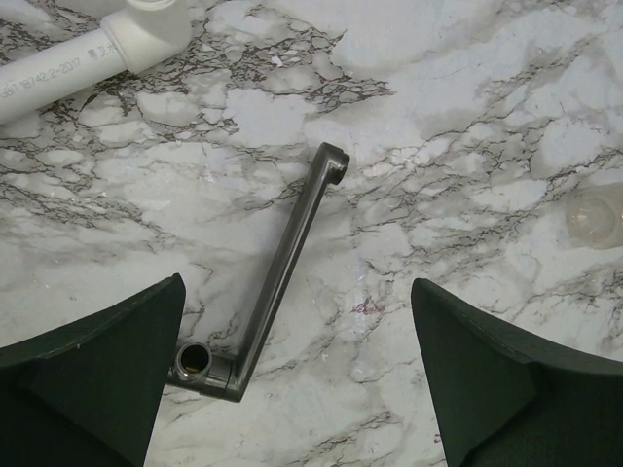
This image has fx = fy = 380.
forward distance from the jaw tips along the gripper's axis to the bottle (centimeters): 13.7
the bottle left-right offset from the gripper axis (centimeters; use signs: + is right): 24.3
